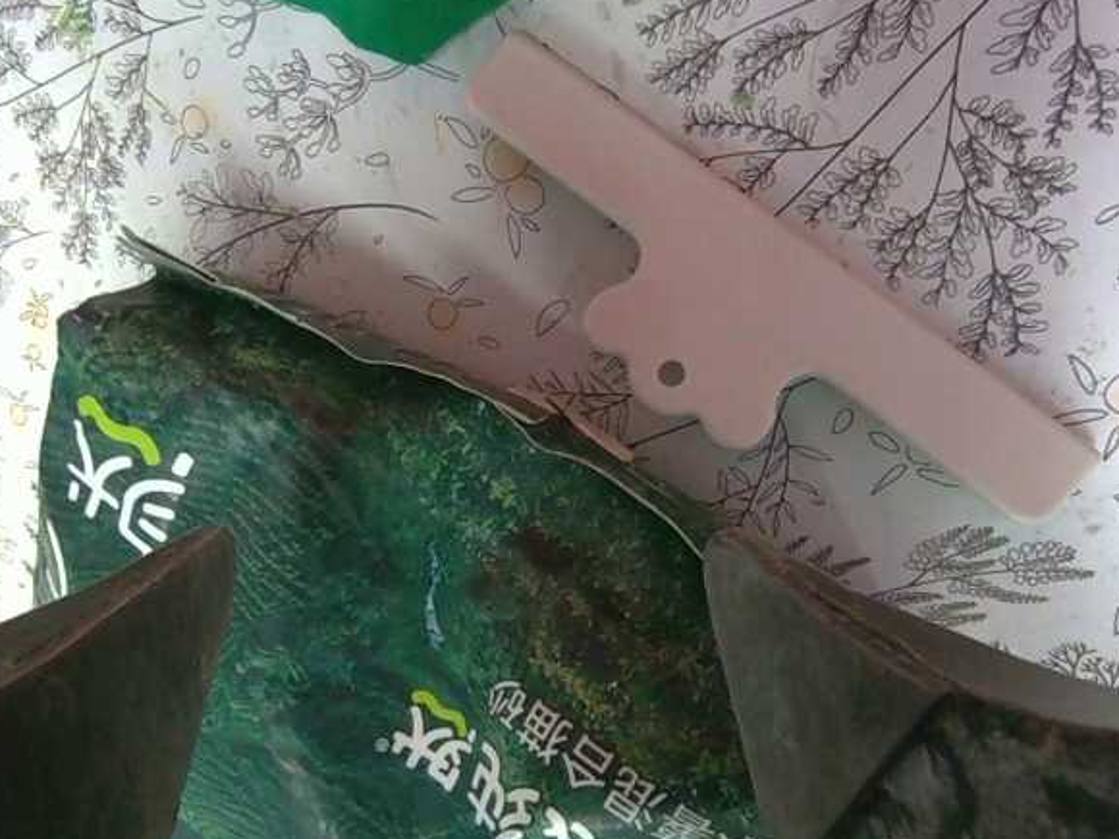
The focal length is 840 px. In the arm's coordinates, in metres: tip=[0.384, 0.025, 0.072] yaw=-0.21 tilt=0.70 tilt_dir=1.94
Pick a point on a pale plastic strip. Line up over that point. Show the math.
Pale plastic strip: pixel (786, 338)
Going straight down, the gripper lands at: (539, 483)
Error right in the image: about 0.046 m
Error up in the image: about 0.031 m
Image right, in the arm's axes = (cos(yaw), sin(yaw)) = (cos(-0.21), sin(-0.21)) = (0.978, -0.208)
Image up, in the arm's axes = (-sin(yaw), cos(yaw)) = (0.208, 0.978)
Move = error right * image right + error up * image up = 0.046 * (0.978, -0.208) + 0.031 * (0.208, 0.978) = (0.051, 0.021) m
New position = tip + move = (0.384, 0.025) + (0.051, 0.021) = (0.435, 0.046) m
Distance to move = sqrt(0.051^2 + 0.021^2) = 0.055 m
Already lined up (within 0.02 m)? 0.055 >= 0.02, so no
